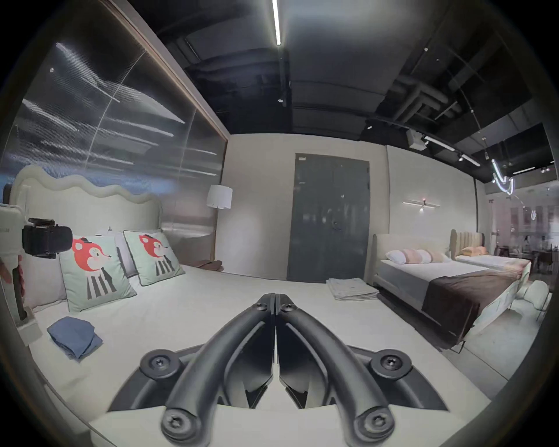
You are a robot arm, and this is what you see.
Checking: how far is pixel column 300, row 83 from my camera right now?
1.61 m
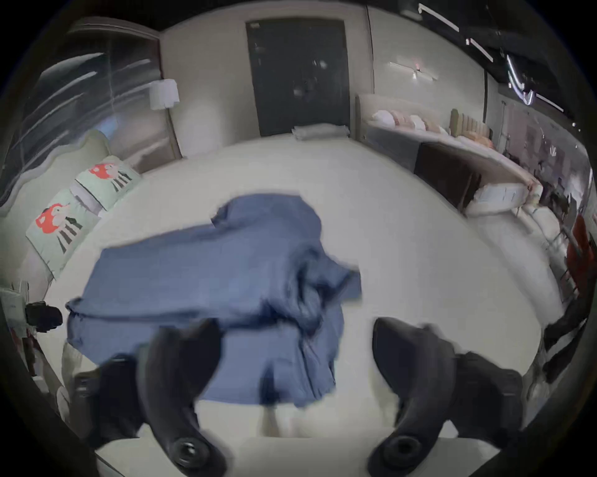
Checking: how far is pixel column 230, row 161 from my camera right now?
0.71 m
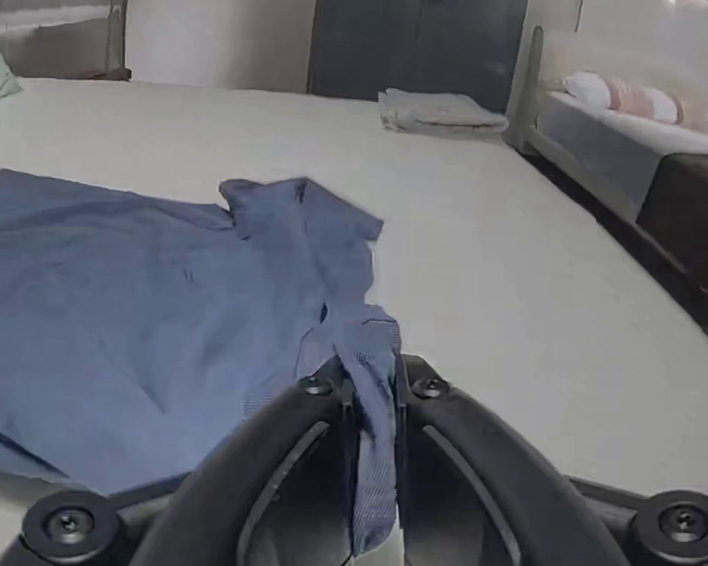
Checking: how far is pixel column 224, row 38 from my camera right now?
2.31 m
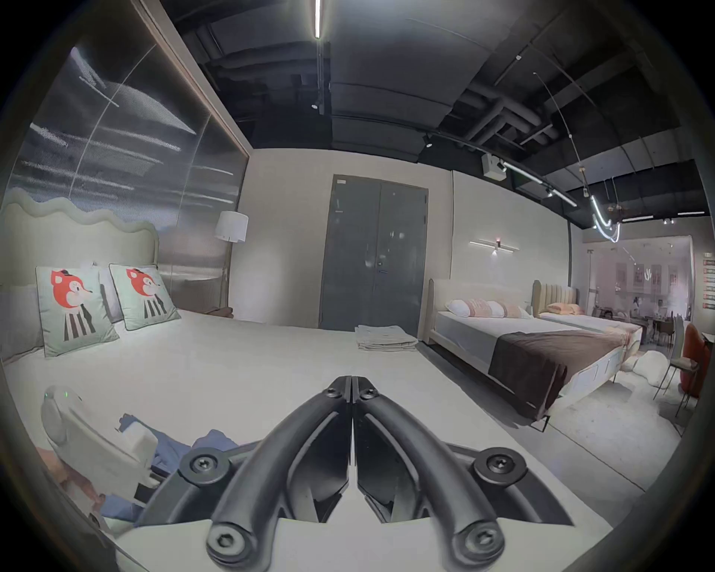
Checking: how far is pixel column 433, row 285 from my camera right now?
2.81 m
